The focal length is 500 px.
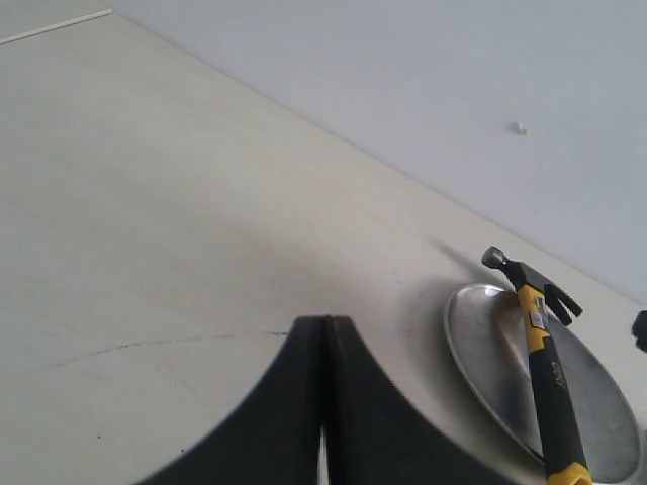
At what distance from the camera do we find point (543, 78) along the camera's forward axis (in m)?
0.561

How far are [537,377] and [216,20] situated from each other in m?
0.526

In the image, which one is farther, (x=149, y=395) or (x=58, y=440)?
(x=149, y=395)

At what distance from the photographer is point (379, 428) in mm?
72

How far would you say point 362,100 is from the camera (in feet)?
2.054

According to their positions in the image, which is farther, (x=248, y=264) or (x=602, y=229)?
(x=602, y=229)

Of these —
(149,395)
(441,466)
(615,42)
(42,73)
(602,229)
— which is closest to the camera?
(441,466)

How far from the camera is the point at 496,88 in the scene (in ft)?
1.900

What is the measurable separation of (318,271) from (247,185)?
0.116m

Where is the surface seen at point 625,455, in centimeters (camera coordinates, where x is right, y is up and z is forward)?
(24.7, -19.1, 40.8)

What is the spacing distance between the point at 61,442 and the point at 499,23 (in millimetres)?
541

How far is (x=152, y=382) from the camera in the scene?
0.940 ft

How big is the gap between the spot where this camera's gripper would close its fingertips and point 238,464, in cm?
5.9

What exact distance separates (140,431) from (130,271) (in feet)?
0.371

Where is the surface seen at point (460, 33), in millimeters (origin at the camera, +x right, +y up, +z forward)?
(154, 207, 557)

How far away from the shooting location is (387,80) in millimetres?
605

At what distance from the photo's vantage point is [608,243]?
647 mm

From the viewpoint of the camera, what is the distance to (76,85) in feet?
1.577

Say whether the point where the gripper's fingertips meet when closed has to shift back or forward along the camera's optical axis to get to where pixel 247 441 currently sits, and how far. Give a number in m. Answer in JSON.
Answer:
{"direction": "back", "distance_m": 0.052}

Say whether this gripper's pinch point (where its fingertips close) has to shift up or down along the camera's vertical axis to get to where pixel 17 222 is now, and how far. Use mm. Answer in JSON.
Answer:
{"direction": "up", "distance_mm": 30}

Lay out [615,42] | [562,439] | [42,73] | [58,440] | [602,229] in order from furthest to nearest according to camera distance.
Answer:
[602,229] → [615,42] → [42,73] → [562,439] → [58,440]

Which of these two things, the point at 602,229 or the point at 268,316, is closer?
the point at 268,316

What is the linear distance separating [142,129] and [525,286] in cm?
40.5

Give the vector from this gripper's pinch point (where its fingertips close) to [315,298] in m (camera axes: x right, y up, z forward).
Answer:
(-0.006, -0.031, 0.281)

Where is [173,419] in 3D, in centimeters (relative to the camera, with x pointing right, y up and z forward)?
(-8.1, -11.0, 27.6)

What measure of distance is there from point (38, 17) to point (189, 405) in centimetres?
47.8

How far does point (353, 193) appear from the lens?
1.846ft
